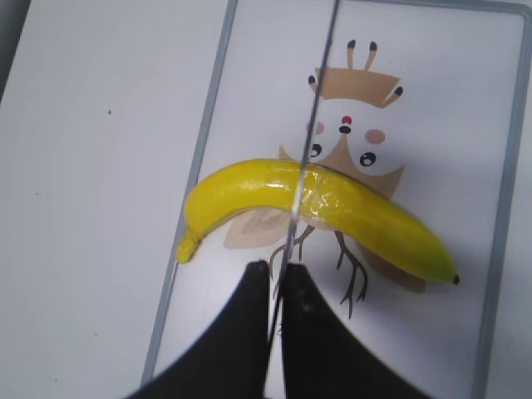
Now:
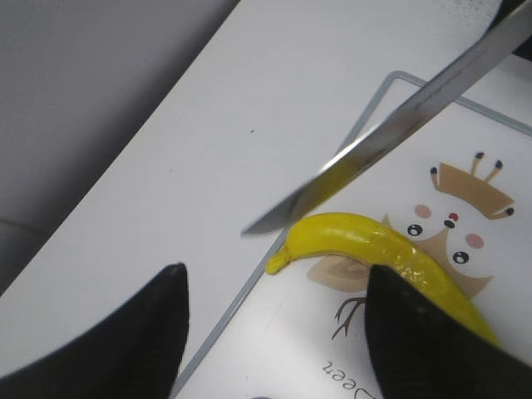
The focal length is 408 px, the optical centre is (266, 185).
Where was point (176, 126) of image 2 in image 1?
[19, 142]
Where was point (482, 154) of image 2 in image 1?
[353, 41]
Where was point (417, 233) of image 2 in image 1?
[317, 152]
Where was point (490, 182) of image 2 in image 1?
[370, 69]
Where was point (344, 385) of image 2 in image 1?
hidden
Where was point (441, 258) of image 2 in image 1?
[349, 167]
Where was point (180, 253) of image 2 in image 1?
[82, 280]
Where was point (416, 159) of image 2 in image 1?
[289, 74]
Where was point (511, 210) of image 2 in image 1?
[400, 89]
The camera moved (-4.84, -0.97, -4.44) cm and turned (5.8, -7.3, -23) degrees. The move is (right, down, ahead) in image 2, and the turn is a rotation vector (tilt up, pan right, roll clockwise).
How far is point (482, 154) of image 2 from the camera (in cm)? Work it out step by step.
In image 1: (353, 41)
Lens distortion: small
Without the rotation = (353, 41) rotated by (-5.8, 7.3, 23) degrees = (448, 136)
Parallax in x = 448 - 482 = -34 px
Pixels from centre = 448 - 266 = 182 px
Depth = (focal length * move right - pixels from centre * move ahead) / parallax = (408 * (-4.84) - 182 * (-4.44)) / (-34) = (-1974.72 - (-808.08)) / (-34) = -1166.64 / (-34) = 34.3 cm
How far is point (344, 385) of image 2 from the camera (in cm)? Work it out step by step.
In image 1: hidden, so can't triangulate
Depth by eye ~ 31.0 cm
